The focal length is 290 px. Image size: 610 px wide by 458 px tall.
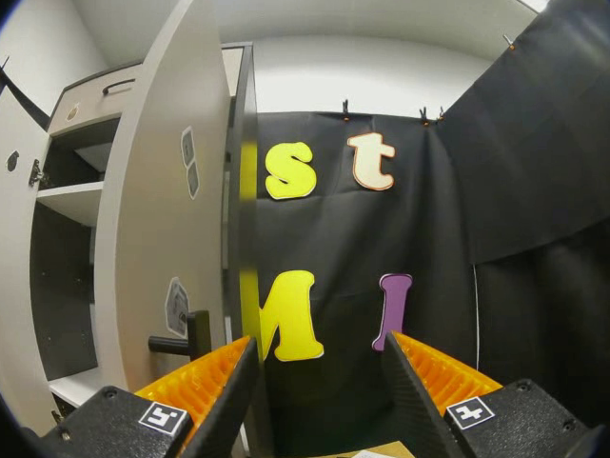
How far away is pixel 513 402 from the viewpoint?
0.06 meters

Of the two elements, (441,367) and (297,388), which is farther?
(297,388)

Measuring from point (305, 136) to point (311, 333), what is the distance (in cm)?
66.3

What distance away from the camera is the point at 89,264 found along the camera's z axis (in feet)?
2.12

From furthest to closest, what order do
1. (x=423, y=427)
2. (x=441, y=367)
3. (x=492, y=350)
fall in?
1. (x=492, y=350)
2. (x=441, y=367)
3. (x=423, y=427)

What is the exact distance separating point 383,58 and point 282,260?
1.14 meters

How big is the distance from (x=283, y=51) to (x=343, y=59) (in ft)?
0.92

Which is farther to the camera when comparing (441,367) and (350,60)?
(350,60)

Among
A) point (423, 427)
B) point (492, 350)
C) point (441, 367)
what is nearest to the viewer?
point (423, 427)

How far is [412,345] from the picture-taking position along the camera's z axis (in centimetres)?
12.4

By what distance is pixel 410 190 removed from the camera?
0.85 m

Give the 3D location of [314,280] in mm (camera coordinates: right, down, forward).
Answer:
(25, 156, 767)

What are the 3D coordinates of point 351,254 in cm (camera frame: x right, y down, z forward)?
(12.8, 8.0, 78.8)

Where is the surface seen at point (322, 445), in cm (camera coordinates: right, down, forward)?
(5.1, 78.1, 65.1)

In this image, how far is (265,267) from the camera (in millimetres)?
764

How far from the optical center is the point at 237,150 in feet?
1.28

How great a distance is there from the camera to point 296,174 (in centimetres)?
82.3

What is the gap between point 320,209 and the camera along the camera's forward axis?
81.6 cm

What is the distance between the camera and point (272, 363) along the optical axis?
0.71 metres

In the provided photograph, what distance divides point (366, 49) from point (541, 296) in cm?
136.6

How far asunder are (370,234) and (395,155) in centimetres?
31.4

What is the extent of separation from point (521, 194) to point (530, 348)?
49.9 cm

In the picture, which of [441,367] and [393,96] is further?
[393,96]
